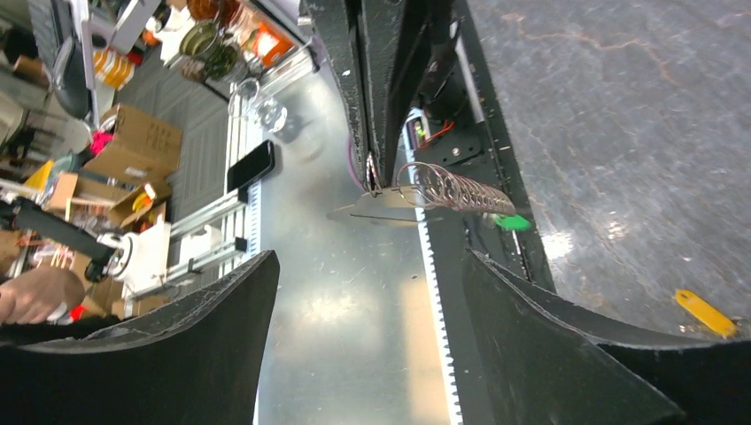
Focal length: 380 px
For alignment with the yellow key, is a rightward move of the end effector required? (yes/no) yes
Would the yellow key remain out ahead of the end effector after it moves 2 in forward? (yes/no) yes
